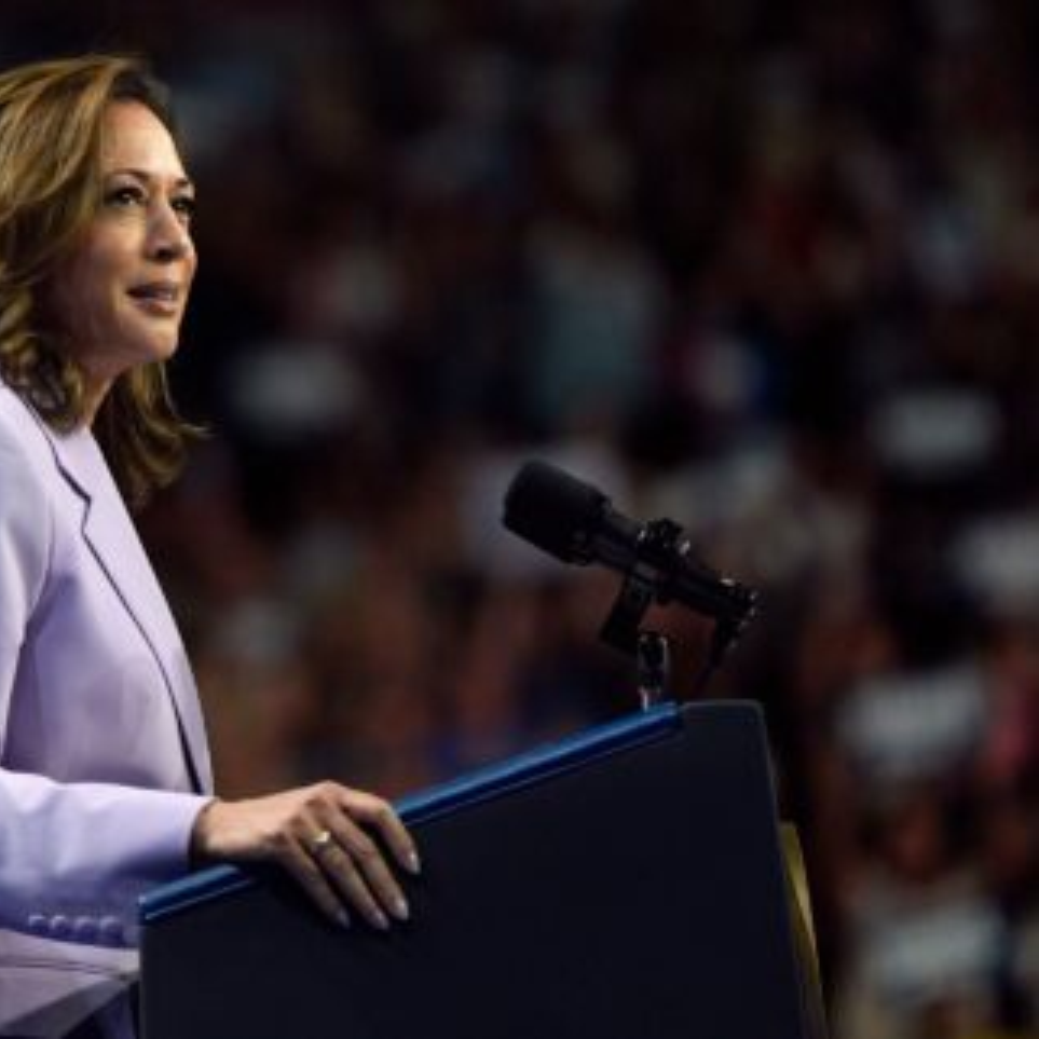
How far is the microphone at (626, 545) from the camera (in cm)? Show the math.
Edge pixels: (507, 489), (755, 607)
Real size across the line of sight ≈ 18.8 cm
Size in the image = √((755 - 507)² + (607 - 489)²) = 275 px
Focal length ≈ 6620 px
Distance = focal length × real size / size in the image = 6620 × 18.8 / 275 = 452.6 cm
